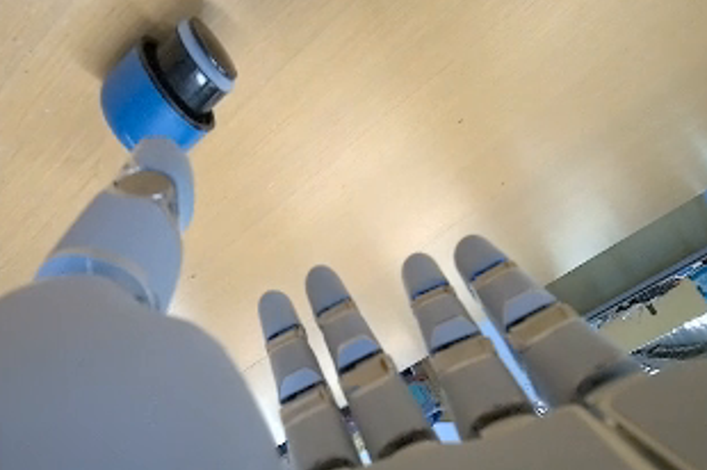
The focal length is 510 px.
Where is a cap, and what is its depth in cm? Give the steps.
Position in the image: (156, 85)
Edge pixels: (114, 129), (172, 89)
Apparent size = sqrt((172 - 114)^2 + (129 - 89)^2) = 70 px
True size: about 3.0 cm
Distance = focal length * true size / apparent size = 510 * 3.0 / 70 = 21.9 cm
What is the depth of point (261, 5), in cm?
23.2
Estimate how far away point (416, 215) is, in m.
0.51
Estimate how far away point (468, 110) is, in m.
0.39
